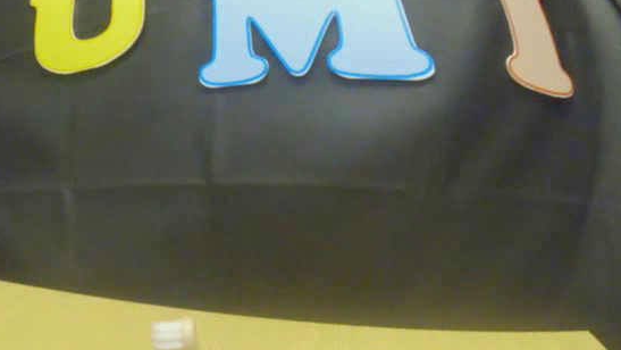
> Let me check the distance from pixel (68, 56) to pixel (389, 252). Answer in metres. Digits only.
0.737
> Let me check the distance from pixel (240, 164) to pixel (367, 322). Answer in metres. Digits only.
0.355
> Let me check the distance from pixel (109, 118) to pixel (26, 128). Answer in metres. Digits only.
0.222
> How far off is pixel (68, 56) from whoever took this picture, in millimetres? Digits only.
607
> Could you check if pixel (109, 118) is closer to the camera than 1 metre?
yes
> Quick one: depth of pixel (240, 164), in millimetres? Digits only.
577
